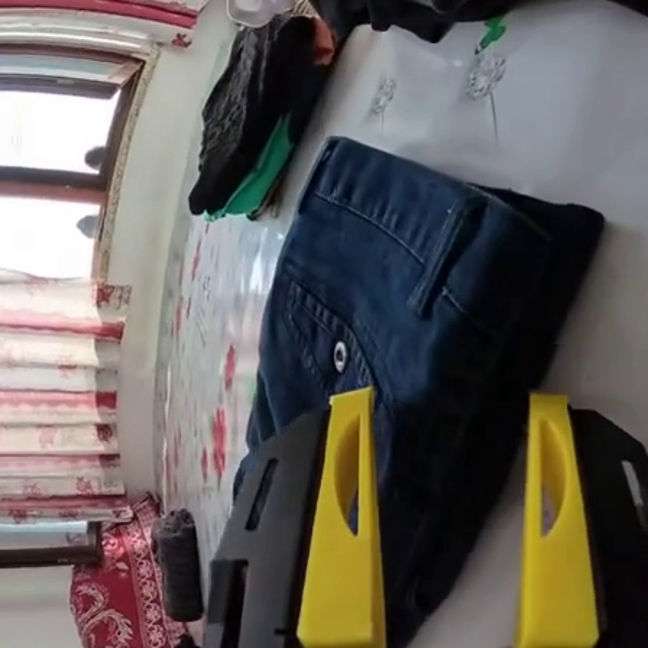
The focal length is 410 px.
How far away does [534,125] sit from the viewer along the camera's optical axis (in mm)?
183

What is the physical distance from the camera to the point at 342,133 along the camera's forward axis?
16.50 inches

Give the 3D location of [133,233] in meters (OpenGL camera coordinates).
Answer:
(-0.951, 0.466, -1.981)

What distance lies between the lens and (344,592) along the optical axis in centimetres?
6.1

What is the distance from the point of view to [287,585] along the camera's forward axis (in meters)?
0.065

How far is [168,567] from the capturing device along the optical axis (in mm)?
1133

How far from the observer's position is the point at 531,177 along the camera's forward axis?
181 mm

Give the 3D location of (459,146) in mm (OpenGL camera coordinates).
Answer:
(77, 113, -238)

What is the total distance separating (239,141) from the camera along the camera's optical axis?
490mm

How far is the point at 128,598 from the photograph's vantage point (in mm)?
1905

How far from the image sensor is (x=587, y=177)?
0.150m
